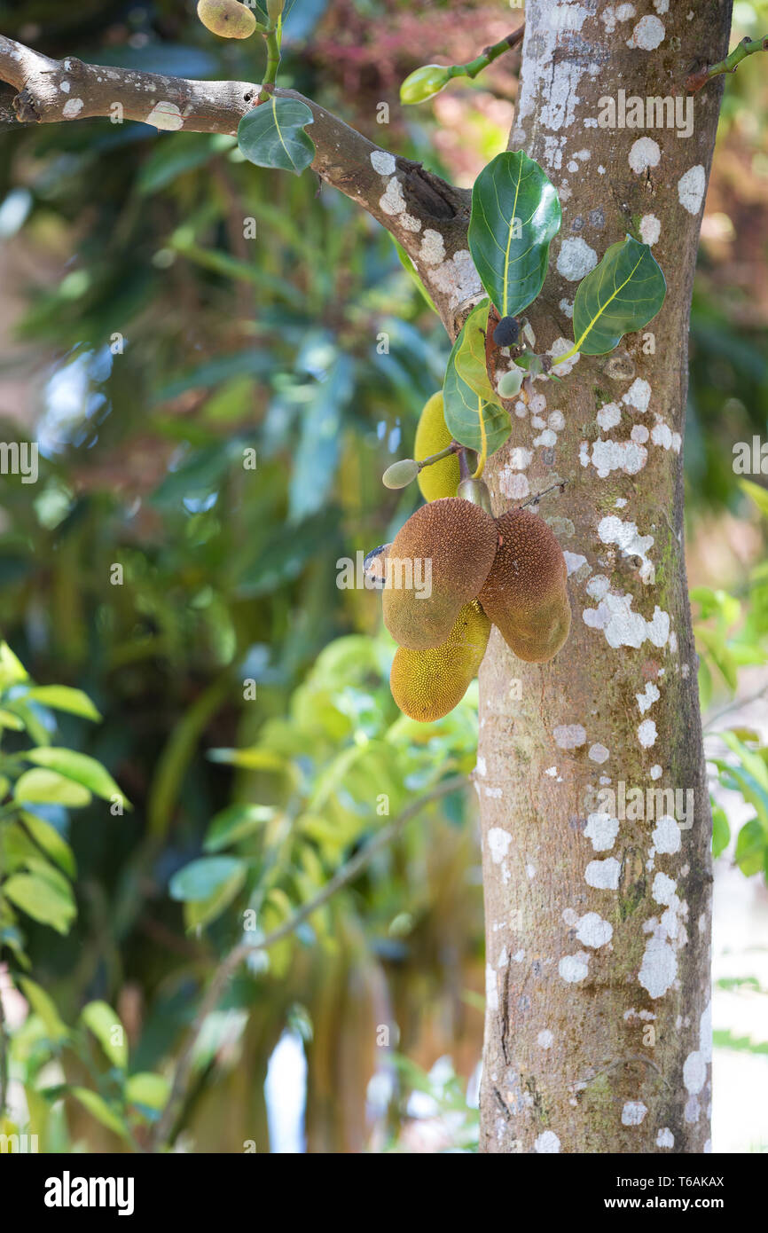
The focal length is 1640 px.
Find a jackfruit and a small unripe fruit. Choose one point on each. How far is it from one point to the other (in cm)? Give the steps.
Jackfruit: pixel (528, 587), depth ≈ 118.7 cm
Small unripe fruit: pixel (435, 444), depth ≈ 137.0 cm
Difference in the image plane ≈ 13.7 cm
Depth difference = 137.0 - 118.7 = 18.3 cm
Distance = √(difference in the image plane² + depth difference²) = √(13.7² + 18.3²) = 22.9 cm
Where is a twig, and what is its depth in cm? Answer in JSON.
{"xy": [271, 938], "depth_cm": 197.0}
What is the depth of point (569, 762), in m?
1.292
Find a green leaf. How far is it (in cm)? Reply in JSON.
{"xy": [513, 230], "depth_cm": 122.6}
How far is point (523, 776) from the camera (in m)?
1.313
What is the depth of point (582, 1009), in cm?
128.3
